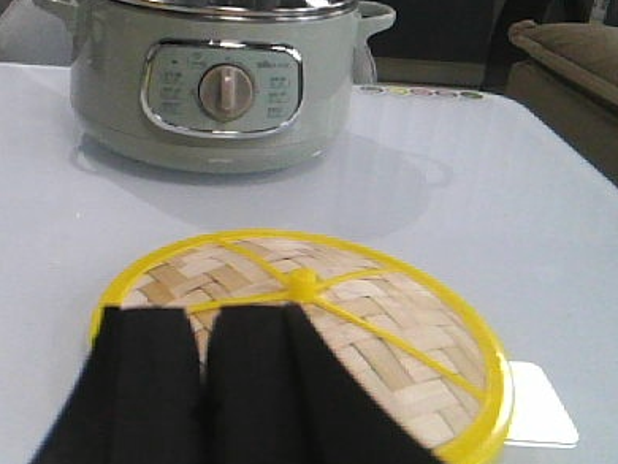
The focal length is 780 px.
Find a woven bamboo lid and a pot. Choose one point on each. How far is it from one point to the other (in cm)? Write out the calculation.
Woven bamboo lid: at (415, 346), depth ~ 39.2 cm
Pot: at (219, 48), depth ~ 56.3 cm
Gap in the image plane ~ 19.6 cm
Depth gap = 56.3 - 39.2 = 17.1 cm
Total distance = sqrt(gap in the image plane**2 + depth gap**2) = sqrt(19.6**2 + 17.1**2) = 26.0 cm
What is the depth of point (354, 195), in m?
0.626
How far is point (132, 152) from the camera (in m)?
0.615
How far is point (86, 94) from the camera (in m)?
0.629
